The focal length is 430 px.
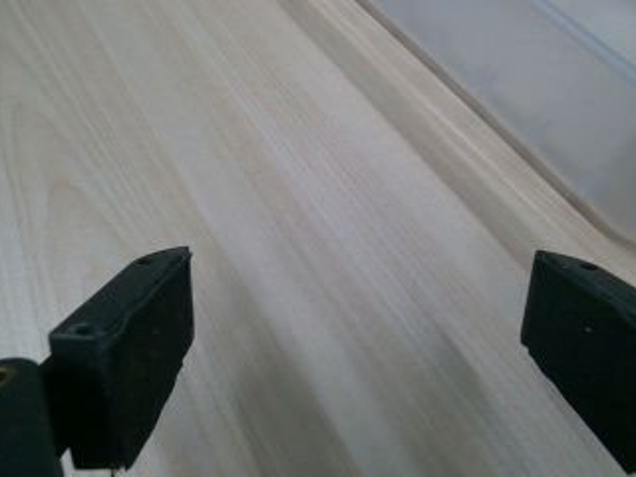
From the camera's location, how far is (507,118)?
0.152 m

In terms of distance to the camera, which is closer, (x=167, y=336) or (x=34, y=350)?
(x=167, y=336)

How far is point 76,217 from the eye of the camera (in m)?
0.141

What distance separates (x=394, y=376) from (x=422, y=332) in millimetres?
15

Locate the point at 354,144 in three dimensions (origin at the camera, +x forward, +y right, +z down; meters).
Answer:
(0.155, 0.013, -0.034)

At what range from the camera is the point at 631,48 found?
18.2cm

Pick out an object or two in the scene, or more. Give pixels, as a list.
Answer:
- clear plastic bin (591, 128)

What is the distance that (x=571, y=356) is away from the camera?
3.06 inches

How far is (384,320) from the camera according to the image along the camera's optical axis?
0.125m

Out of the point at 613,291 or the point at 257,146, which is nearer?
the point at 613,291

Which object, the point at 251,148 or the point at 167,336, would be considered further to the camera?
the point at 251,148

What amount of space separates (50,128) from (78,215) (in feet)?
0.141

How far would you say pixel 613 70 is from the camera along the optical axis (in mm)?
105

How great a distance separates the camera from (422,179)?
0.487 ft

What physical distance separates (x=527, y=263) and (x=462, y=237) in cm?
2.1

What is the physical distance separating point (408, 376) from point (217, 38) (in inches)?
6.02

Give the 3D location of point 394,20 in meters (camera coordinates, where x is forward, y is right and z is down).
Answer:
(0.181, 0.032, -0.092)

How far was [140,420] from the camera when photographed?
0.227 ft
